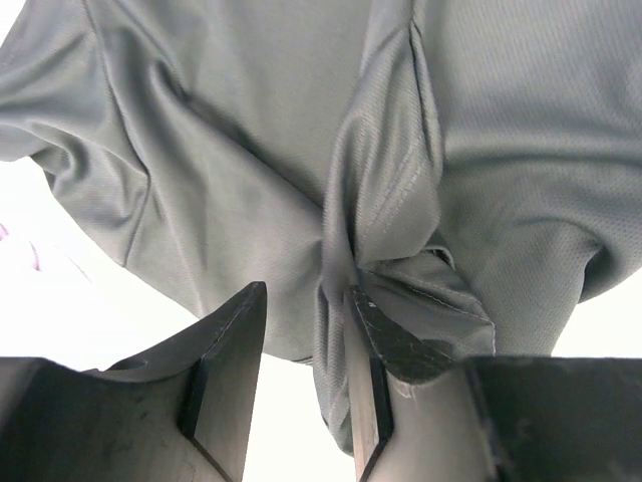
* **the point at 105,118/the point at 279,63 farther from lens:** The point at 105,118
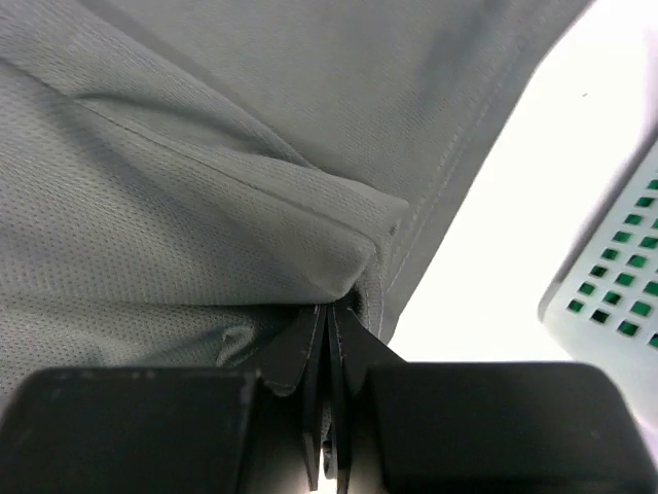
* **the point at 42,272/the point at 622,183 farther from lens:** The point at 622,183
